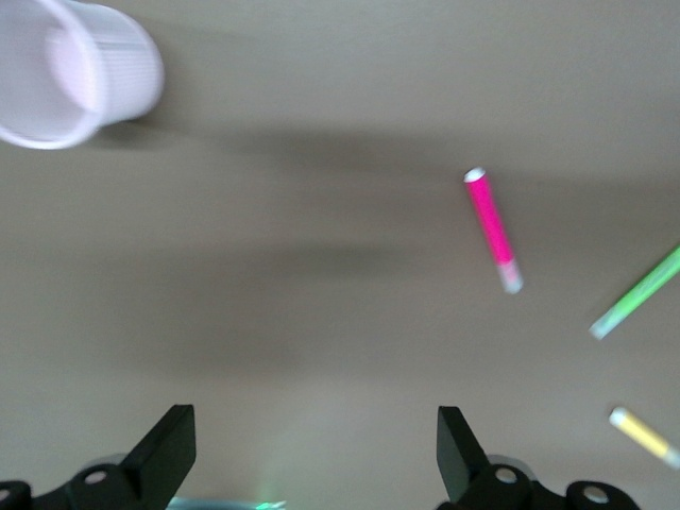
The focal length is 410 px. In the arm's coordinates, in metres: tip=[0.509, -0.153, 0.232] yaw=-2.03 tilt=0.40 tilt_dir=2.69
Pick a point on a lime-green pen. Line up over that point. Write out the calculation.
Lime-green pen: pixel (638, 295)
Where the gripper would land: (328, 206)
Error right in the image ≈ 0.306 m
Error up in the image ≈ -0.098 m
Image right, in the arm's axes = (cos(yaw), sin(yaw)) = (cos(-2.03), sin(-2.03)) = (-0.443, -0.896)
Image up, in the arm's axes = (-sin(yaw), cos(yaw)) = (0.896, -0.443)
Move = error right × image right + error up × image up = 0.306 × (-0.443, -0.896) + (-0.098) × (0.896, -0.443) = (-0.223, -0.231) m
Goal = tip + move = (0.509, -0.153) + (-0.223, -0.231) = (0.286, -0.384) m
Distance to move = √((-0.223)² + (-0.231)²) = 0.321 m
Lined up already (within 0.02 m)? 0.321 ≥ 0.02, so no
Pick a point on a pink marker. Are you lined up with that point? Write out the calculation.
Pink marker: pixel (492, 230)
Where the gripper would land: (328, 206)
Error right in the image ≈ 0.150 m
Error up in the image ≈ -0.023 m
Image right, in the arm's axes = (cos(yaw), sin(yaw)) = (cos(-2.03), sin(-2.03)) = (-0.443, -0.896)
Image up, in the arm's axes = (-sin(yaw), cos(yaw)) = (0.896, -0.443)
Move = error right × image right + error up × image up = 0.150 × (-0.443, -0.896) + (-0.023) × (0.896, -0.443) = (-0.087, -0.124) m
Goal = tip + move = (0.509, -0.153) + (-0.087, -0.124) = (0.422, -0.277) m
Distance to move = √((-0.087)² + (-0.124)²) = 0.151 m
Lined up (within 0.02 m)? 0.151 ≥ 0.02, so no
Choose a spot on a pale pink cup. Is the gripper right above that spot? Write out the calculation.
Pale pink cup: pixel (74, 68)
Where the gripper would land: (328, 206)
Error right in the image ≈ -0.192 m
Error up in the image ≈ 0.120 m
Image right, in the arm's axes = (cos(yaw), sin(yaw)) = (cos(-2.03), sin(-2.03)) = (-0.443, -0.896)
Image up, in the arm's axes = (-sin(yaw), cos(yaw)) = (0.896, -0.443)
Move = error right × image right + error up × image up = -0.192 × (-0.443, -0.896) + 0.120 × (0.896, -0.443) = (0.193, 0.119) m
Goal = tip + move = (0.509, -0.153) + (0.193, 0.119) = (0.702, -0.034) m
Distance to move = √(0.193² + 0.119²) = 0.227 m
Lined up (within 0.02 m)? 0.227 ≥ 0.02, so no
